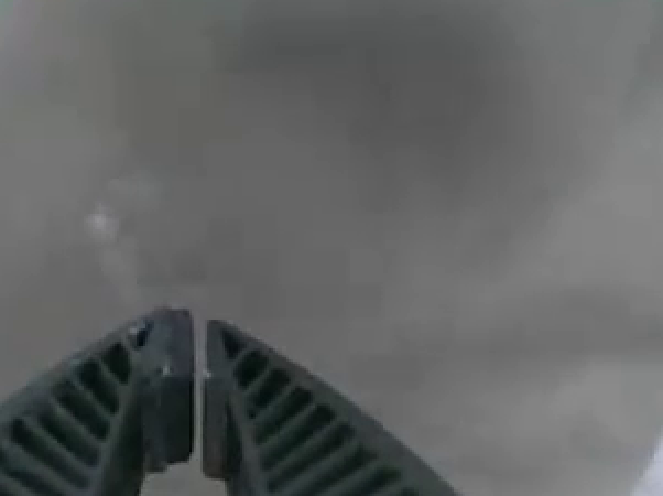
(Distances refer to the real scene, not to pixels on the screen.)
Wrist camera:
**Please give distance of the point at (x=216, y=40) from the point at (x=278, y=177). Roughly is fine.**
about 0.03m

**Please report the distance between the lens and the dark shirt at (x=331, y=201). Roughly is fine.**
about 0.20m

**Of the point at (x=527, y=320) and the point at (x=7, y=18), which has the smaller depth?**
the point at (x=7, y=18)

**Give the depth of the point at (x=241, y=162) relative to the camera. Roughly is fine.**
about 0.20m

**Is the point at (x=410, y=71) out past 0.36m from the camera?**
no

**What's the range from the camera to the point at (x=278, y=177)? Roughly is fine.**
about 0.20m

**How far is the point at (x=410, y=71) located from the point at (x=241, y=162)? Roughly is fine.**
about 0.04m

